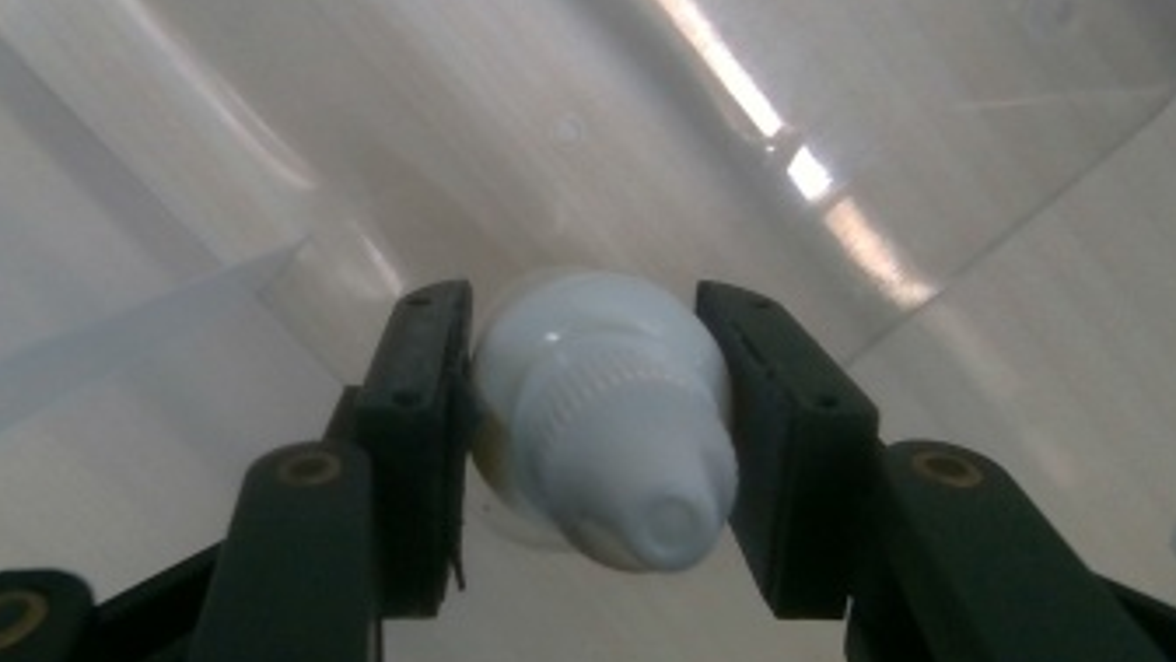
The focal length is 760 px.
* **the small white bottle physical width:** 1.0 inches
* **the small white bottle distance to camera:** 2.9 inches
